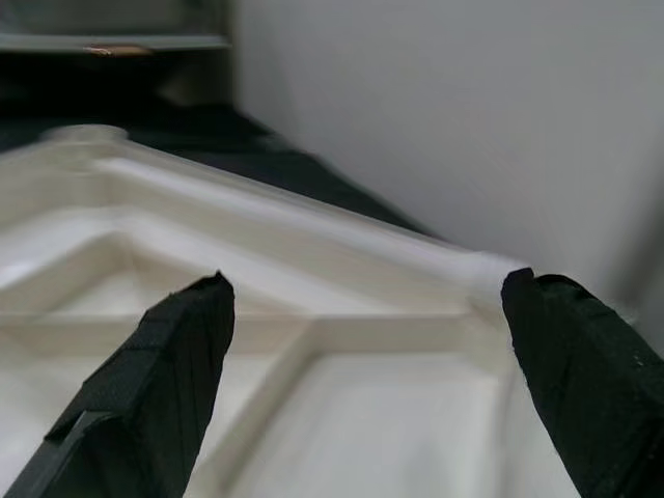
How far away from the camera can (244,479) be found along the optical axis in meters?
0.19

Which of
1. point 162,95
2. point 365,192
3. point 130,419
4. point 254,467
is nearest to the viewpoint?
point 130,419

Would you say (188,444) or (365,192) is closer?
(188,444)

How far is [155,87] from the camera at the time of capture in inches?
27.07

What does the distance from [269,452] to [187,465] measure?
0.14m

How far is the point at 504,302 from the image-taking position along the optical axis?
0.10m

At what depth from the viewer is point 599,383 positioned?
69 millimetres

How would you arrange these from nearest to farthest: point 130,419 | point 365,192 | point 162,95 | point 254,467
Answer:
point 130,419, point 254,467, point 365,192, point 162,95

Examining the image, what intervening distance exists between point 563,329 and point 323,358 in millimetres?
173

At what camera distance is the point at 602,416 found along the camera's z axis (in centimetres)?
6.8

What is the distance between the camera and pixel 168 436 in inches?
2.67

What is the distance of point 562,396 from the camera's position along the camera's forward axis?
0.255ft

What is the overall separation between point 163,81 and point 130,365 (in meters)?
0.74

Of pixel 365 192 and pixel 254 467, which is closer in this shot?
pixel 254 467

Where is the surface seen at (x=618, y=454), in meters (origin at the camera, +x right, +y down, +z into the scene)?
(0.044, 0.033, 0.065)

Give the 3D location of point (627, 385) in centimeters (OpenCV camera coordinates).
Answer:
(4.4, 2.1, 6.4)

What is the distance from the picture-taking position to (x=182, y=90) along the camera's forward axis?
0.77 meters

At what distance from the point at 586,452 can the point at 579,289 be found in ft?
0.10

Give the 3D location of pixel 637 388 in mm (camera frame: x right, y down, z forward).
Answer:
(44, 21, 62)

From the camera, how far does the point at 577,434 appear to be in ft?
0.24

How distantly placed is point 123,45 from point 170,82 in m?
0.14
